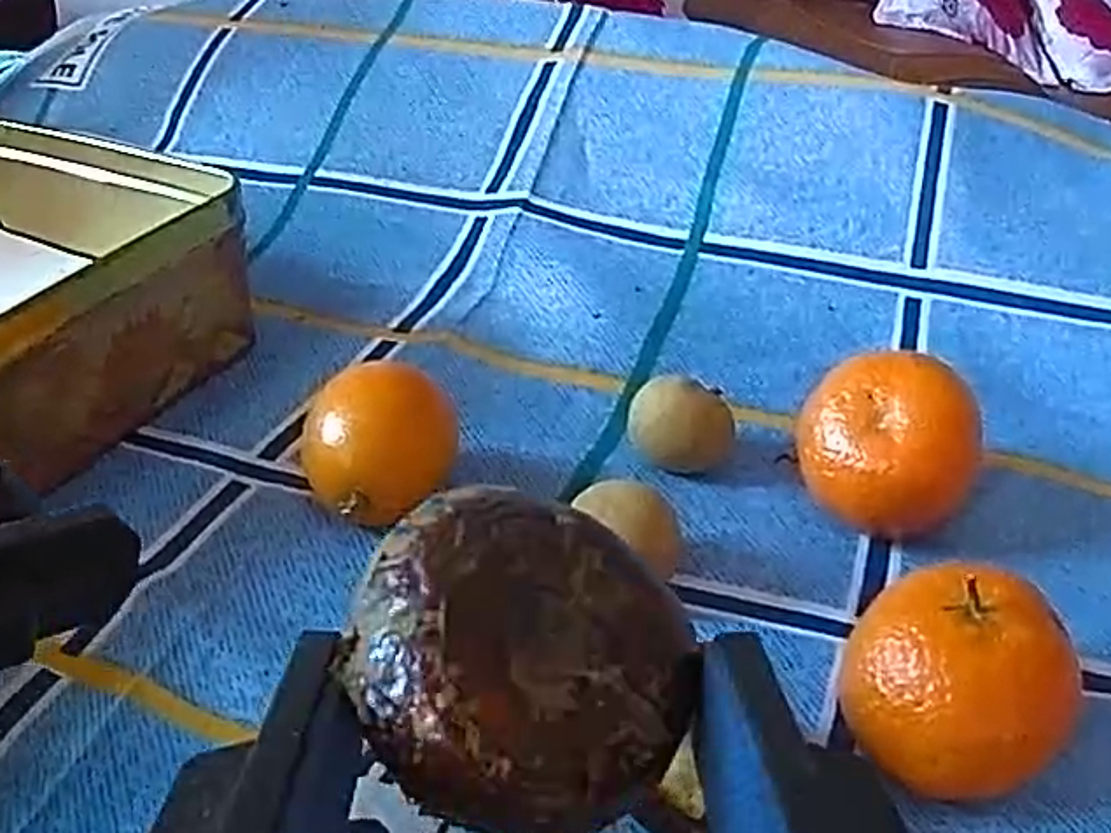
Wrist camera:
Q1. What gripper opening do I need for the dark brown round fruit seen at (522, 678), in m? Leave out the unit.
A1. 0.037

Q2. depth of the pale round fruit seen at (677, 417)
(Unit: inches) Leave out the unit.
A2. 10.6

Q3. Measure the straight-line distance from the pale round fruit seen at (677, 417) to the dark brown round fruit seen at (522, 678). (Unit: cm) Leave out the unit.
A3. 17.3

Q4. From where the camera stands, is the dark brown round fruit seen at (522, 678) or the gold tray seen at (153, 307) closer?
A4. dark brown round fruit

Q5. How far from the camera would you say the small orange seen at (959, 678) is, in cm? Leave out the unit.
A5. 17.6

